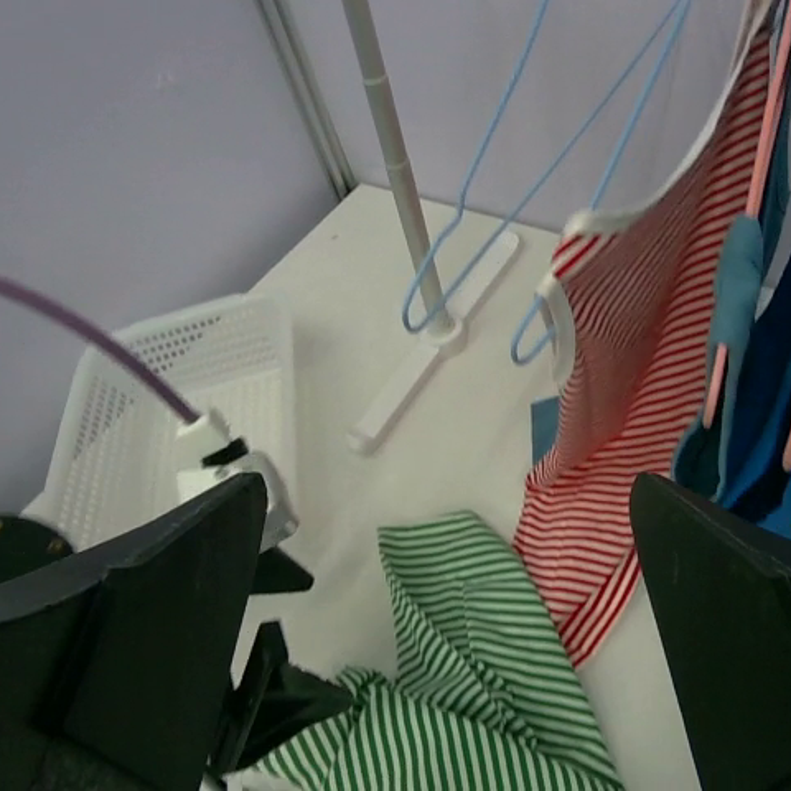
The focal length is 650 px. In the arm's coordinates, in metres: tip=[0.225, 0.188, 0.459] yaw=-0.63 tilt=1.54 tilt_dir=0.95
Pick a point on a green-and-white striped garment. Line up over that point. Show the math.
Green-and-white striped garment: at (485, 709)
Where the gripper would land: (575, 783)
Error right in the image ≈ -0.061 m
Error up in the image ≈ 0.047 m
Image right, in the arm's axes = (cos(yaw), sin(yaw)) = (cos(-0.63), sin(-0.63)) = (0.808, -0.589)
Image up, in the arm's axes = (-sin(yaw), cos(yaw)) = (0.589, 0.808)
Move = error right * image right + error up * image up = -0.061 * (0.808, -0.589) + 0.047 * (0.589, 0.808) = (-0.022, 0.074) m
Goal = tip + move = (0.225, 0.188) + (-0.022, 0.074) = (0.203, 0.262) m
Length of the move = sqrt((-0.022)^2 + 0.074^2) = 0.077 m
Lined up before the move (within 0.02 m)? 0.077 >= 0.02, so no
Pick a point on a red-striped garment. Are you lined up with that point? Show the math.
Red-striped garment: at (638, 284)
Where the gripper would land: (575, 783)
Error right in the image ≈ 0.090 m
Error up in the image ≈ 0.251 m
Image right, in the arm's axes = (cos(yaw), sin(yaw)) = (cos(-0.63), sin(-0.63)) = (0.808, -0.589)
Image up, in the arm's axes = (-sin(yaw), cos(yaw)) = (0.589, 0.808)
Move = error right * image right + error up * image up = 0.090 * (0.808, -0.589) + 0.251 * (0.589, 0.808) = (0.221, 0.150) m
Goal = tip + move = (0.225, 0.188) + (0.221, 0.150) = (0.446, 0.338) m
Length of the move = sqrt(0.221^2 + 0.150^2) = 0.267 m
Lined up (within 0.02 m)? 0.267 >= 0.02, so no
